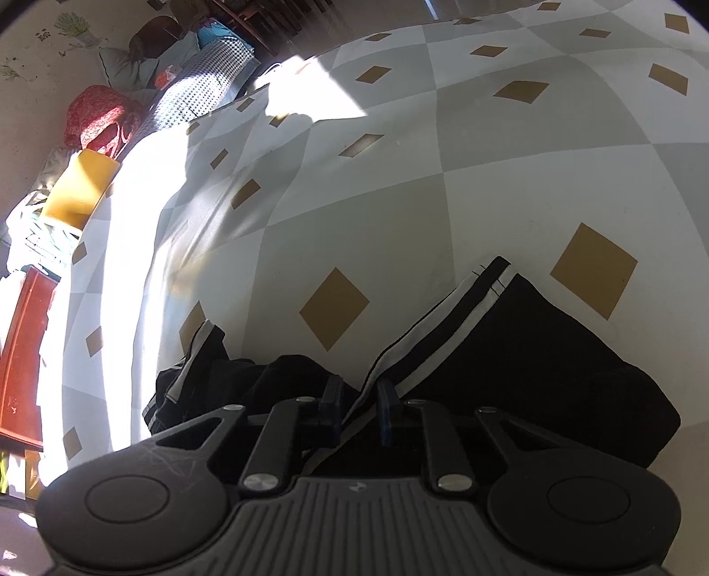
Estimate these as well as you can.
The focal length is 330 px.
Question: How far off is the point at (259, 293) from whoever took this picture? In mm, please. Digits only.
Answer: 268

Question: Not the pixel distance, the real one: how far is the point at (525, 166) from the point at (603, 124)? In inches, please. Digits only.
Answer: 3.3

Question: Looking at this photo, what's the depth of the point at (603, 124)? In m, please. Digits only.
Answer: 0.166

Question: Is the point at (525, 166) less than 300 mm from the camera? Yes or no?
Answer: Yes.

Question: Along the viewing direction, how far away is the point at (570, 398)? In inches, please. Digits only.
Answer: 4.4

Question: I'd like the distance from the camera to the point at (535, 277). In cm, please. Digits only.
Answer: 16.4

